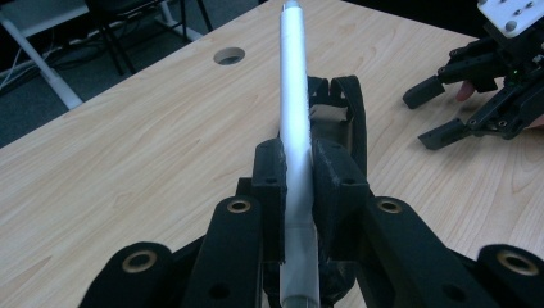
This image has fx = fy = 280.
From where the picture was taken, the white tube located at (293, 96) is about 11.6 cm away.
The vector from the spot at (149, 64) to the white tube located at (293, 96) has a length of 165.3 cm.
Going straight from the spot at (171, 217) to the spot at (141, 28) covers 193.6 cm.
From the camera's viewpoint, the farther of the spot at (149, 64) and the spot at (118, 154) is the spot at (149, 64).
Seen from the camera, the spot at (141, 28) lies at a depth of 181.3 cm.
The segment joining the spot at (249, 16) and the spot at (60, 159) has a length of 37.9 cm.
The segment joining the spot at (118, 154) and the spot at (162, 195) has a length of 8.9 cm.
